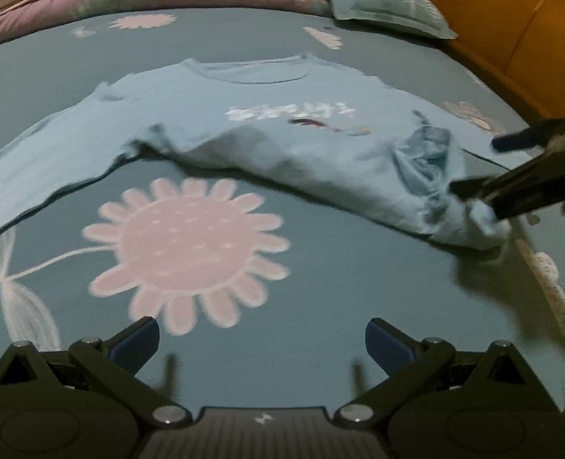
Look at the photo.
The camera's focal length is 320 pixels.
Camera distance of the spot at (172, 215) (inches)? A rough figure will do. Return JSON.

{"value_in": 9}

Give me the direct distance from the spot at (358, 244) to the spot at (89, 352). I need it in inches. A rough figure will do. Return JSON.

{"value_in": 8}

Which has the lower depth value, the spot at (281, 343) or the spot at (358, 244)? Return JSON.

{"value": "spot at (281, 343)"}

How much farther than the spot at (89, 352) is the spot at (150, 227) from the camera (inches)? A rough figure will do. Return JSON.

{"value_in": 6}

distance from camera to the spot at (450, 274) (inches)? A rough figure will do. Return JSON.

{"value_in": 10}

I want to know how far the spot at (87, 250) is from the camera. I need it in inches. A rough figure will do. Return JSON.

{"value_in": 8}

